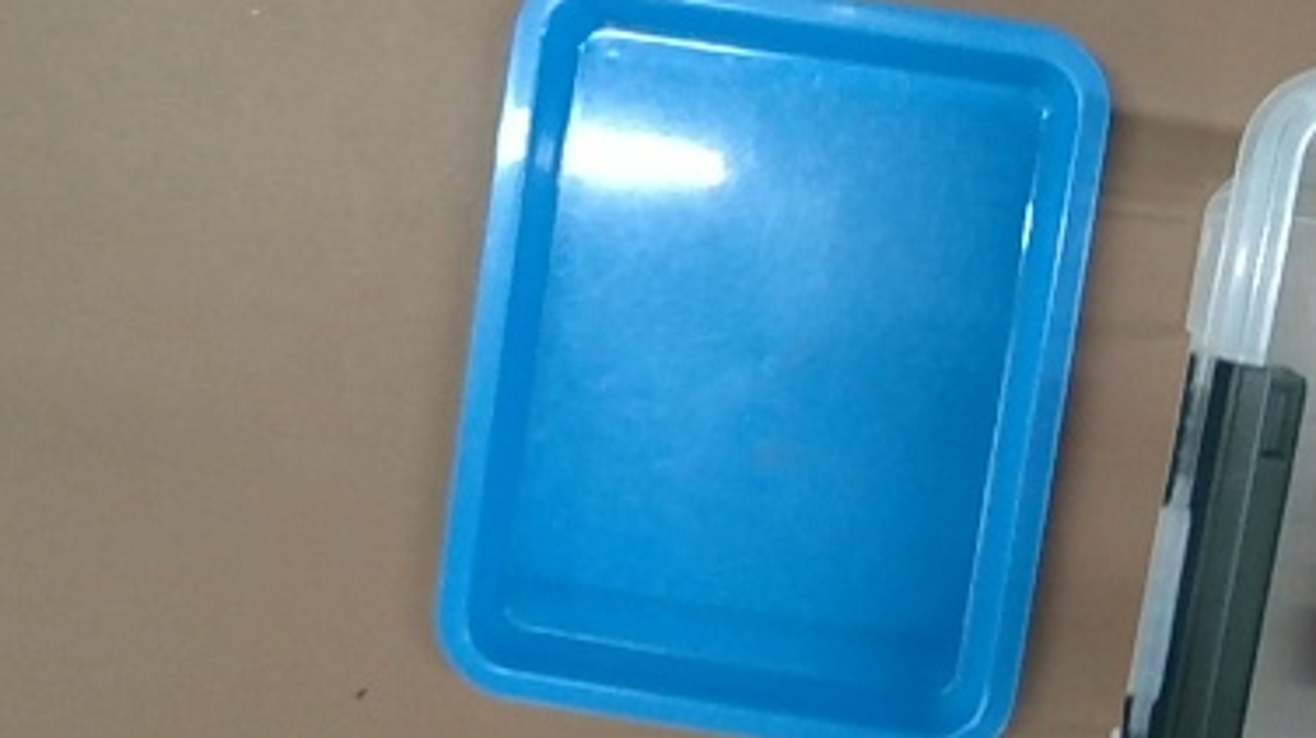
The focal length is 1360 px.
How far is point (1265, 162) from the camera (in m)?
0.454
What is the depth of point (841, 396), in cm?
62.9
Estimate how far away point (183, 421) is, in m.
0.640
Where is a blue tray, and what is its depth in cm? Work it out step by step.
Location: (796, 218)
Endpoints: (476, 322), (1062, 406)
Size in the image = √((1062 - 476)² + (406 - 322)²) = 592 px
Real size ≈ 26.5 cm
Depth = focal length · real size / size in the image = 1360 · 26.5 / 592 = 60.9 cm
